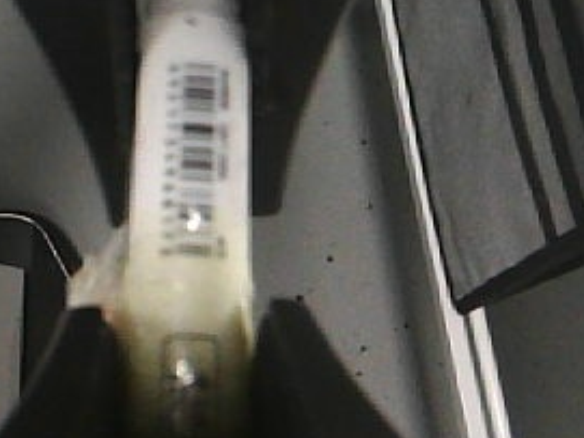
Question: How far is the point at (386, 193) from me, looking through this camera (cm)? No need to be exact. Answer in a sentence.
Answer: From the lens, the point at (386, 193) is about 121 cm away.

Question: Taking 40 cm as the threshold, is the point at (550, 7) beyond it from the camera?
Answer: yep

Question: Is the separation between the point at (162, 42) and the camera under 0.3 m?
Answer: yep

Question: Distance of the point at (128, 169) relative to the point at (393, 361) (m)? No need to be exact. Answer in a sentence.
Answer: The actual distance between the point at (393, 361) and the point at (128, 169) is close to 1.06 m.

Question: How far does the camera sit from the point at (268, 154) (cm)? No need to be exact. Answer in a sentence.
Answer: The point at (268, 154) has a depth from the camera of 14 cm.

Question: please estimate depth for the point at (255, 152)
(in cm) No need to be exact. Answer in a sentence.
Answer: In camera coordinates, the point at (255, 152) has a depth of 14 cm.

